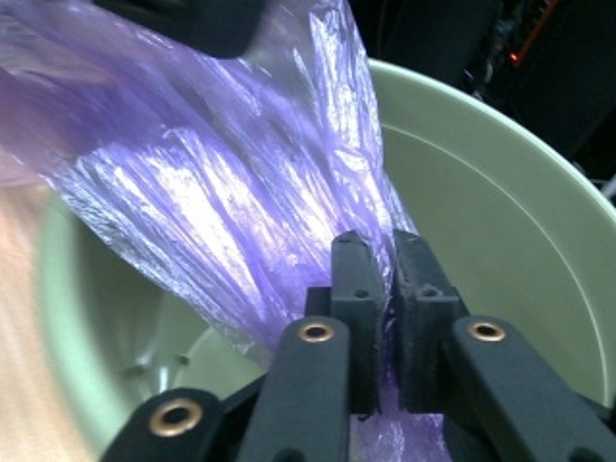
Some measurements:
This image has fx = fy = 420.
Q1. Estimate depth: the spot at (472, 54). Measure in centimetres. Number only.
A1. 140.7

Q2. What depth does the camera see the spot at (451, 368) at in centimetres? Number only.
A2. 6.7

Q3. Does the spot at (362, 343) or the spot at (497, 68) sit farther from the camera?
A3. spot at (497, 68)

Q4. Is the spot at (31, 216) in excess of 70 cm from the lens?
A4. no

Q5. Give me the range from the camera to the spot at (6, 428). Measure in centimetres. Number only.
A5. 24.8

